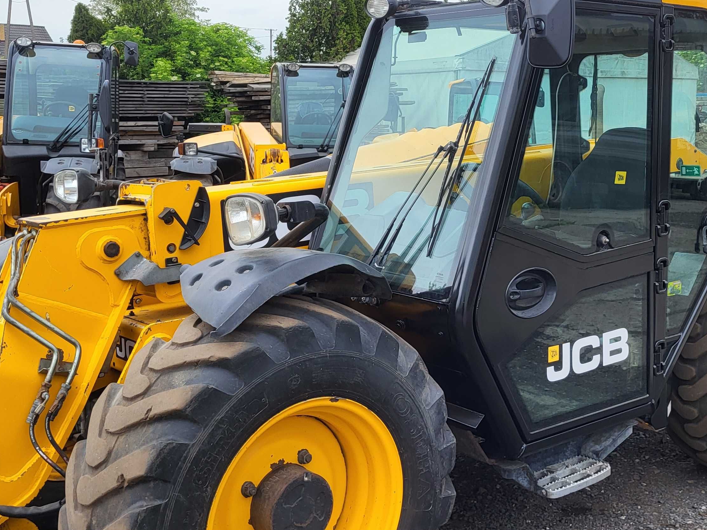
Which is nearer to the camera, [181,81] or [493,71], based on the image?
[493,71]

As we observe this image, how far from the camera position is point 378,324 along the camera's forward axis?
9.44ft

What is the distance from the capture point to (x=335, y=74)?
10.2 metres

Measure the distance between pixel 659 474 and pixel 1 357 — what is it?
2908 millimetres

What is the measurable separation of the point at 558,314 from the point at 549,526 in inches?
39.7

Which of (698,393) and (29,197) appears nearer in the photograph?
(698,393)

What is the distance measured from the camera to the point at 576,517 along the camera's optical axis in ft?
12.5

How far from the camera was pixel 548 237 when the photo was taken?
3.21 metres

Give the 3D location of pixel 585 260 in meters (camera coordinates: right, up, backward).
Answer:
(0.86, 0.02, -3.32)

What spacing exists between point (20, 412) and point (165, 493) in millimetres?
854

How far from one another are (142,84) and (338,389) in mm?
15204

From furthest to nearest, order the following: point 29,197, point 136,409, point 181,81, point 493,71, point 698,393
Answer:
1. point 181,81
2. point 29,197
3. point 698,393
4. point 493,71
5. point 136,409

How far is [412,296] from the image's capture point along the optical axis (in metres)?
3.14

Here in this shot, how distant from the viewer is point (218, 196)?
153 inches

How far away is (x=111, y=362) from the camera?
3384 mm

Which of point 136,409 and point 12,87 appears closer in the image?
point 136,409

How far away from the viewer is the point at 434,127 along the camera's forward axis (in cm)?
331

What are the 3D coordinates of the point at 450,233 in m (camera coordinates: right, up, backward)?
(0.34, 0.11, -3.12)

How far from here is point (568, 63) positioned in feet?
10.4

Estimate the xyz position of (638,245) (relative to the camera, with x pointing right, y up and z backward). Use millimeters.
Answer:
(1121, 77, -3490)

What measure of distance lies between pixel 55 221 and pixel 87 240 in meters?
0.14

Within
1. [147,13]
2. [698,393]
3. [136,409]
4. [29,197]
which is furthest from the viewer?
[147,13]

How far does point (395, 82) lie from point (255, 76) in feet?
50.5
